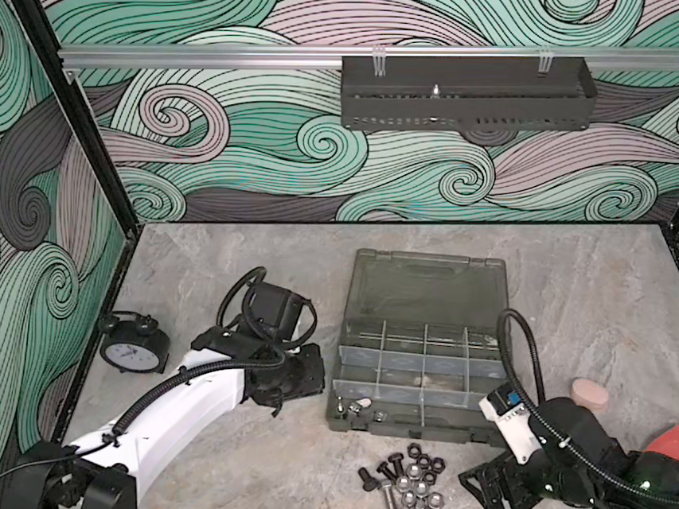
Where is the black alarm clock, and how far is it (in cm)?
(134, 343), 93.8 cm
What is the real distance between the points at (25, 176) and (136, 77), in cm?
25.1
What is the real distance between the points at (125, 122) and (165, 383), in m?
0.714
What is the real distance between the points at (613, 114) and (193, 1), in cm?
75.4
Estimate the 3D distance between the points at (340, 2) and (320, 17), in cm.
4.4
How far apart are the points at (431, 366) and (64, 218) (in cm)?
70.2
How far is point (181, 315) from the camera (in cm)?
108.4
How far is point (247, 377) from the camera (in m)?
0.617
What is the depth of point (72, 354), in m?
1.060
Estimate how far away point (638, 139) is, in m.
1.126
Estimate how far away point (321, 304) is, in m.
1.106
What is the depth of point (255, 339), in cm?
63.9
